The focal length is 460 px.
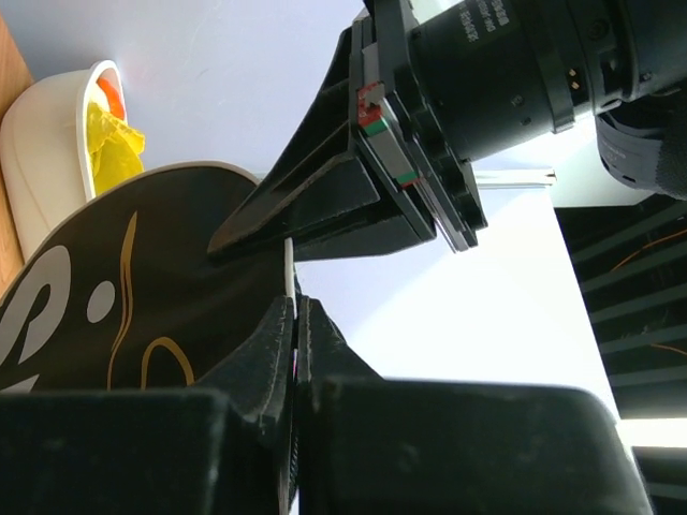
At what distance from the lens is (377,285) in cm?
87.2

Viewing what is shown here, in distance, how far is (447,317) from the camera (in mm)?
893

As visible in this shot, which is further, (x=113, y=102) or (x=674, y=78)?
(x=113, y=102)

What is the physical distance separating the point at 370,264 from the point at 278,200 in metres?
0.704

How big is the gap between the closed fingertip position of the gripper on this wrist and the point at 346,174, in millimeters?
50

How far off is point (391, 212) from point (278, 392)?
10.0 cm

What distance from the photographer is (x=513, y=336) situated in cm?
91.8

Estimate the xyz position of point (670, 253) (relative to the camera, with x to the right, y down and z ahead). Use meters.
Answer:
(1.191, -0.015, 1.811)

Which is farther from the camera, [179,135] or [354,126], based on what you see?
[179,135]

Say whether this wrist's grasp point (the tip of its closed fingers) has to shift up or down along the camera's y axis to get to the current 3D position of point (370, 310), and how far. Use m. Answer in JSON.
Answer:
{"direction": "down", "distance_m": 0.079}

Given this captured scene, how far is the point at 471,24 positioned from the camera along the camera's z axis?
0.509 ft

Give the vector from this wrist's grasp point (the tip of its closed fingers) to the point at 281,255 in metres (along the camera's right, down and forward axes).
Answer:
(-0.002, -0.018, 0.026)

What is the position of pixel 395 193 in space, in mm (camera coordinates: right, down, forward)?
(17, -22, 158)

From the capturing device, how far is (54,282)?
0.232 m

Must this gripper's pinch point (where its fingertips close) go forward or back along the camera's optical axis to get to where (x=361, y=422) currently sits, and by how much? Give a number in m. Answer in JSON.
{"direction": "back", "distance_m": 0.115}

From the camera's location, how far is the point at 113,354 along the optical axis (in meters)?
0.184

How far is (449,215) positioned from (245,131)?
614 mm

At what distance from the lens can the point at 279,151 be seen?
790 millimetres

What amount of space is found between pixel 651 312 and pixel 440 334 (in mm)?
1387

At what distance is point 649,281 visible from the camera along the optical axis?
73.79 inches

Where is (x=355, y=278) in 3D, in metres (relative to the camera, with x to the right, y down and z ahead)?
(0.021, 0.039, 0.864)

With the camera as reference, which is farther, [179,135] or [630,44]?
[179,135]

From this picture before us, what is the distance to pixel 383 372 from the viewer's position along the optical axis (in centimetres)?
81.9

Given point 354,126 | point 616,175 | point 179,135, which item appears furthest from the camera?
point 179,135

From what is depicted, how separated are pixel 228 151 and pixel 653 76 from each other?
2.242 feet

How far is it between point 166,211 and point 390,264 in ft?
2.287

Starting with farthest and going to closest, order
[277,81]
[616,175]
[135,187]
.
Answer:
[277,81], [135,187], [616,175]
